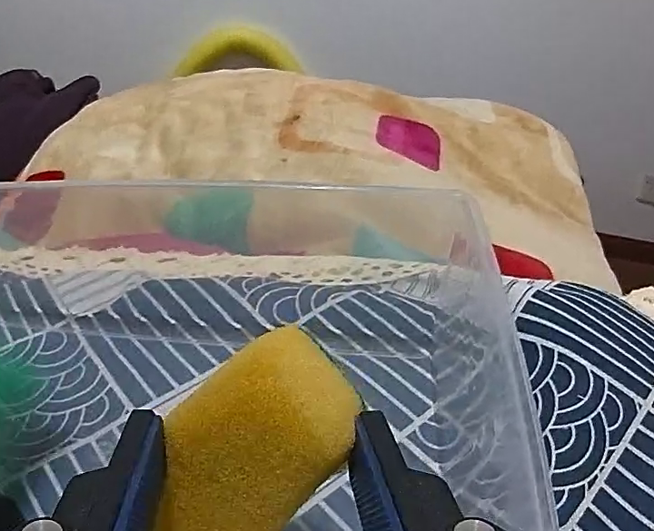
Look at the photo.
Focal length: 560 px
Which is nearest the camera out of the yellow sponge located at (260,454) and point (653,210)? Reply in plain English.
Looking at the yellow sponge located at (260,454) and point (653,210), what sits nearer the lens is the yellow sponge located at (260,454).
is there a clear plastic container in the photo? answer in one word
yes
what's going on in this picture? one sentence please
a gripper has a yellow sponge between its jaws over a clear plastic container on a blue and white patterned cloth, with a beige blanket behind it.
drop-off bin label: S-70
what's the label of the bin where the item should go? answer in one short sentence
it should go in the bin labeled S-70.
Tell me the distance between the camera and point (268,293). [centimeters] Reply in plain English.
Relative to the camera, point (268,293) sits at a depth of 26.2 centimeters.
In this picture, how far from the camera is point (555,85) (centimeters)? Reply in plain English.
Point (555,85) lies at roughly 141.7 centimeters from the camera.
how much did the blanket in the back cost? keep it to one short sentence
i can't tell its price from the photo.
